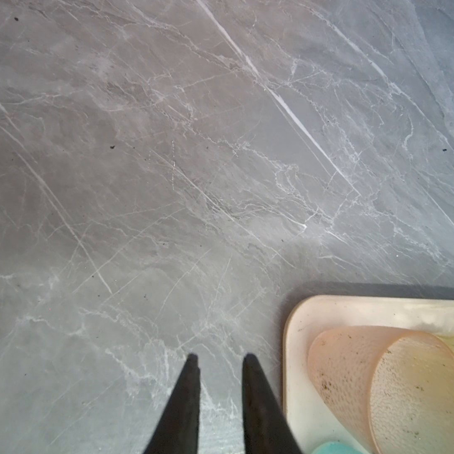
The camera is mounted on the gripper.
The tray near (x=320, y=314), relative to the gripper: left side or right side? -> Right.
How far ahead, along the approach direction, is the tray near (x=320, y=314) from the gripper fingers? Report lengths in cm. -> ~11.1 cm.
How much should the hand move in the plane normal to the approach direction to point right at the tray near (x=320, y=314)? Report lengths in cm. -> 8.3 cm to the right / 8.9 cm down.
